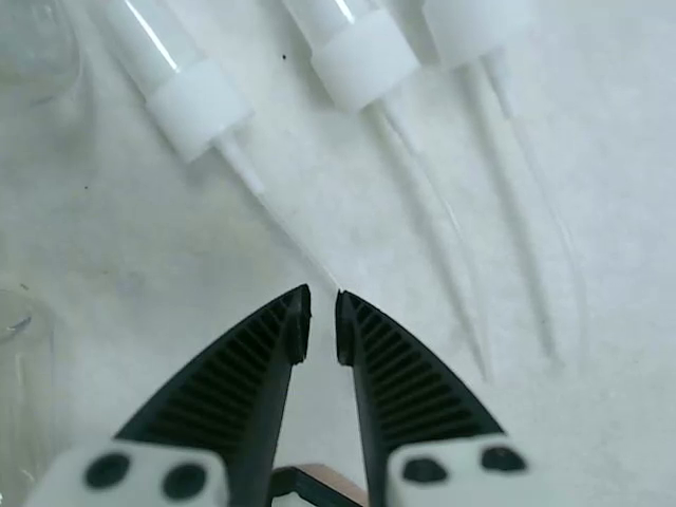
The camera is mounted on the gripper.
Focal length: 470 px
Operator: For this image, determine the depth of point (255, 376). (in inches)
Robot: 3.9 in
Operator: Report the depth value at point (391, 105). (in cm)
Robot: 13.9 cm
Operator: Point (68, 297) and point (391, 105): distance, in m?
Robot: 0.124 m
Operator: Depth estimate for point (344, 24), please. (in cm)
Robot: 12.9 cm
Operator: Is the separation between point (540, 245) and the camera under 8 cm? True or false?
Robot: false
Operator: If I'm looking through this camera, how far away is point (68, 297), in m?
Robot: 0.162 m
